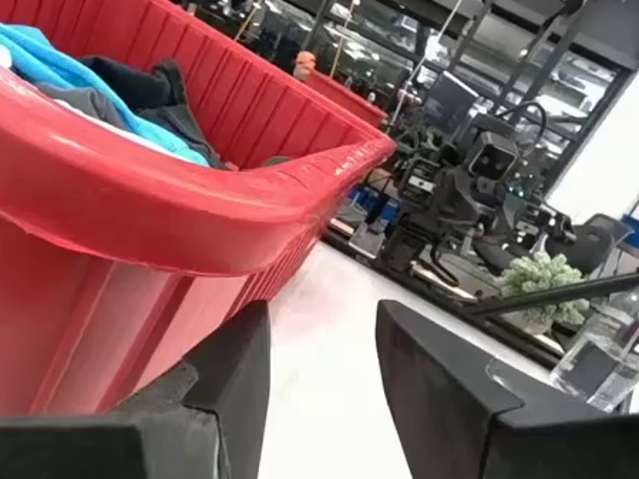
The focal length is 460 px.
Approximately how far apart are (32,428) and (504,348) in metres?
0.842

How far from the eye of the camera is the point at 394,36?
380.2cm

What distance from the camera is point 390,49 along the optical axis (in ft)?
12.539

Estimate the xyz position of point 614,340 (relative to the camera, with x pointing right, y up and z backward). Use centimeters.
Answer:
(41.2, -14.2, -67.8)

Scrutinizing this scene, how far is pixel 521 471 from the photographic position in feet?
0.178

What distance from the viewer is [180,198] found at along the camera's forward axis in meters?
0.086

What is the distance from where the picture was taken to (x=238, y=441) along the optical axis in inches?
2.70

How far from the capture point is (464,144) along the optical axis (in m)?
0.692

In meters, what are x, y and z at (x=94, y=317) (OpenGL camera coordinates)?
(-0.053, -0.018, -0.104)

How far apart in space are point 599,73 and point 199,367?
436.4 cm

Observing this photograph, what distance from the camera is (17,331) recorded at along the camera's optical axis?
104 millimetres

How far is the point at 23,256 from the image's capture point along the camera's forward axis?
0.096 metres

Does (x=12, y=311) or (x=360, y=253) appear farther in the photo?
(x=360, y=253)

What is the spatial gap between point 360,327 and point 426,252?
0.354 meters

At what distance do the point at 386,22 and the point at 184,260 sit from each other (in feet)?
13.583

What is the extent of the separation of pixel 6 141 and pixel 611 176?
4.345 metres

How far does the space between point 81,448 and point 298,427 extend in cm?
35.9

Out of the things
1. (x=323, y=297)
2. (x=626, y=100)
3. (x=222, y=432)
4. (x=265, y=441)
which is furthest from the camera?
(x=626, y=100)

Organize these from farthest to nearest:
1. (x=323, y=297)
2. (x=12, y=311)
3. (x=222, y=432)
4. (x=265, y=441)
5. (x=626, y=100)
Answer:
(x=626, y=100) → (x=323, y=297) → (x=265, y=441) → (x=12, y=311) → (x=222, y=432)

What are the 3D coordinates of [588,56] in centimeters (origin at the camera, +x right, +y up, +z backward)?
(203.4, 139.6, -367.4)

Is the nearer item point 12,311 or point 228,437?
point 228,437

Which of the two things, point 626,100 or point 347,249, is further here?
point 626,100

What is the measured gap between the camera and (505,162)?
0.630 metres
